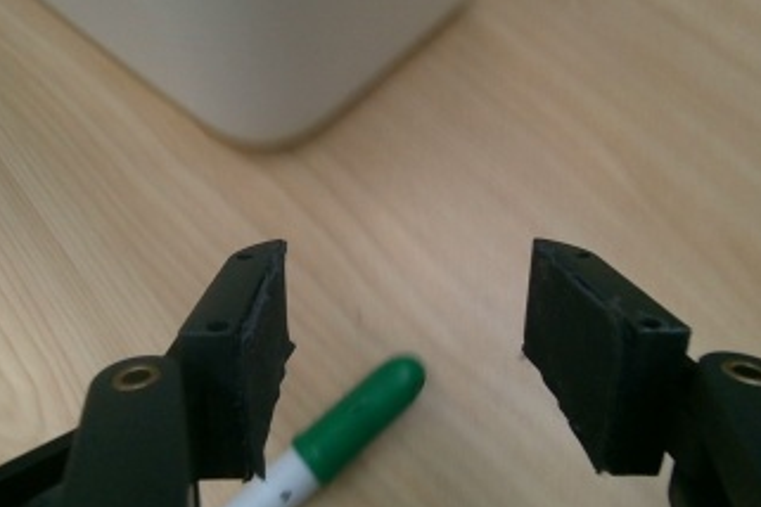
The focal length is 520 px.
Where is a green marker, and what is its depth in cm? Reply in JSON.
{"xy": [366, 411], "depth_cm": 15.9}
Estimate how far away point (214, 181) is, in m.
0.204
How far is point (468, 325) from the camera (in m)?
0.186
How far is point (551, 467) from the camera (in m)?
0.167
